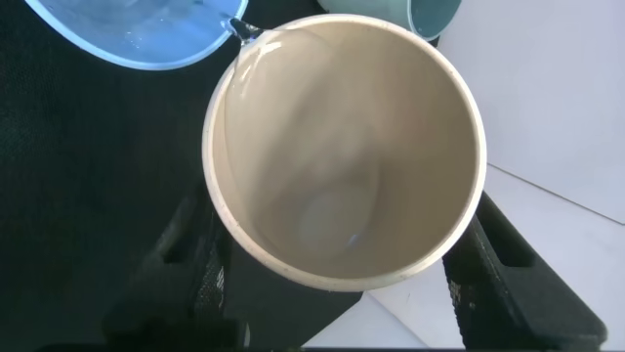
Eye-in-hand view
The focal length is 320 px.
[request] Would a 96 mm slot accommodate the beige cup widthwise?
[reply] yes
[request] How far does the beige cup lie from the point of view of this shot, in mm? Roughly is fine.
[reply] 127 mm
